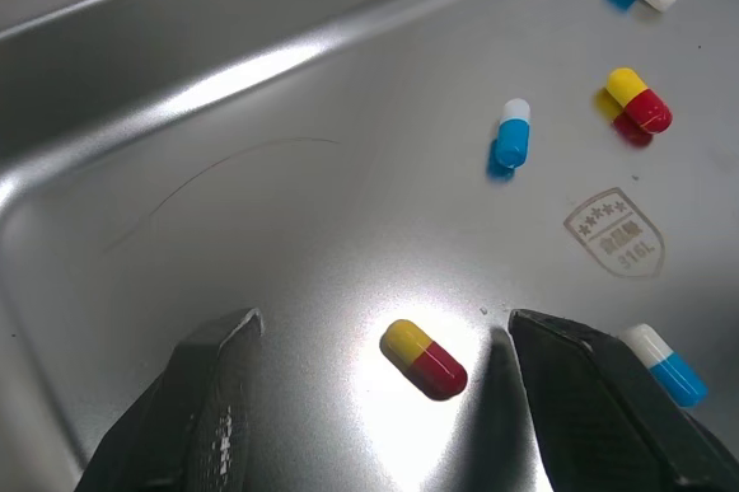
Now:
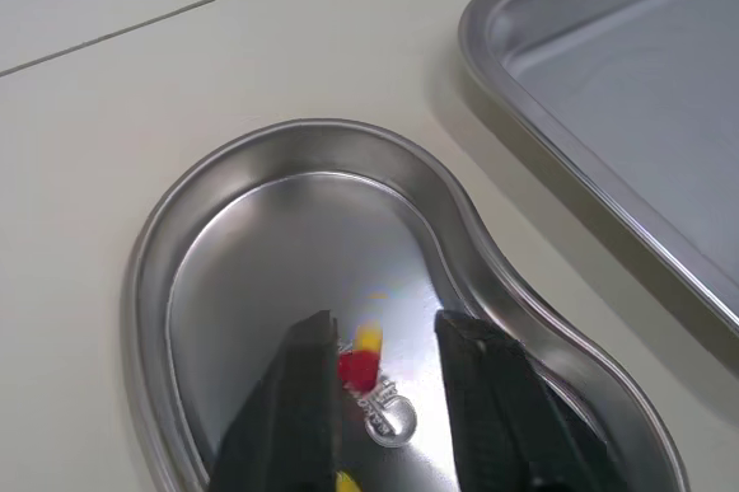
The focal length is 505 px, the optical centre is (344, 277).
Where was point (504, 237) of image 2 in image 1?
out of view
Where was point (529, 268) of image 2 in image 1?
out of view
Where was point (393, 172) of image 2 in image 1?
out of view
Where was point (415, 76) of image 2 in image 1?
out of view
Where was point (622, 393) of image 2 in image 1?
out of view
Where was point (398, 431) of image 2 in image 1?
out of view
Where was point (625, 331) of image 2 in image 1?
out of view
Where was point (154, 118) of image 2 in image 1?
out of view
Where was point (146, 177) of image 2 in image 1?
out of view
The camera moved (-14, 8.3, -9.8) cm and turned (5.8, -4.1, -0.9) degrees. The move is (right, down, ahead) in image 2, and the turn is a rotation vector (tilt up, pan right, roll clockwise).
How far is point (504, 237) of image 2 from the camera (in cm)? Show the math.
Same point in image 1: out of view, so can't triangulate
Depth by eye ~ 17.2 cm
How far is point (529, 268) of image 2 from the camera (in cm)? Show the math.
Same point in image 1: out of view, so can't triangulate
Depth by eye ~ 16.7 cm
